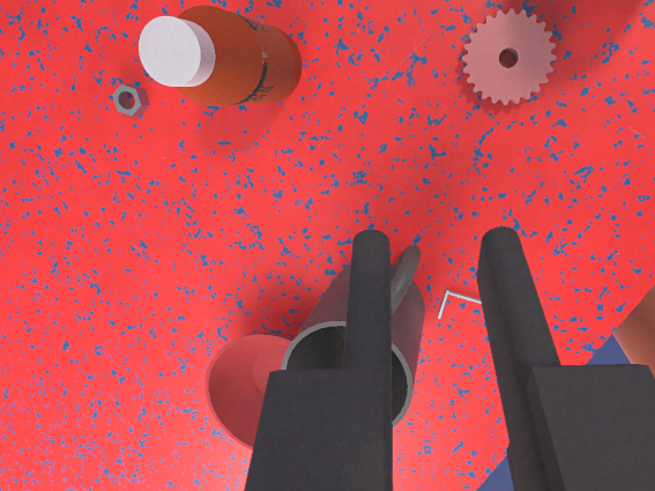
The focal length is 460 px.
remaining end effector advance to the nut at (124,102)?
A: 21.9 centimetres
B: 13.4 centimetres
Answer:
A: 21.9 centimetres
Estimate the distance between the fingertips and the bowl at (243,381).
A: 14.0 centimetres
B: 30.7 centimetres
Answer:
B: 30.7 centimetres
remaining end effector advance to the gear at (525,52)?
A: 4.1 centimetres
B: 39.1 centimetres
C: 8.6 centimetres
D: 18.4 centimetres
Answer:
D: 18.4 centimetres
